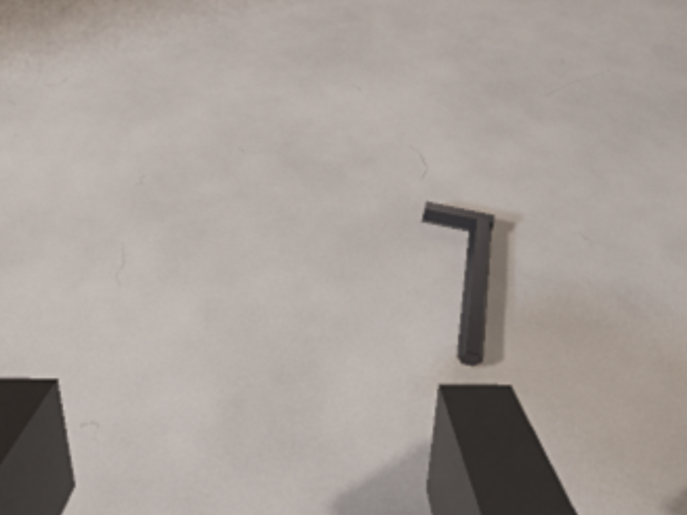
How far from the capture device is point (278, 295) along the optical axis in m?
0.21

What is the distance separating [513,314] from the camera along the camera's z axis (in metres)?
0.21

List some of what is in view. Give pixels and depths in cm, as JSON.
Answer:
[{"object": "hex key", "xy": [473, 274], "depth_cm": 21.5}]

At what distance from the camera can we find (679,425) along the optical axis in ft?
0.63

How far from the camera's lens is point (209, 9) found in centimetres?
33.3

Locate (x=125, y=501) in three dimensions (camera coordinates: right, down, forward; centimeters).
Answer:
(-5.7, 6.4, 16.1)

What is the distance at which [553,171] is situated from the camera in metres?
0.27

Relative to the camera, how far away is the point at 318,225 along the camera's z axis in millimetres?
234

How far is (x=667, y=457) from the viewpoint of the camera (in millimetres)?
185

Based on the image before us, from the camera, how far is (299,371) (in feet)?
0.63
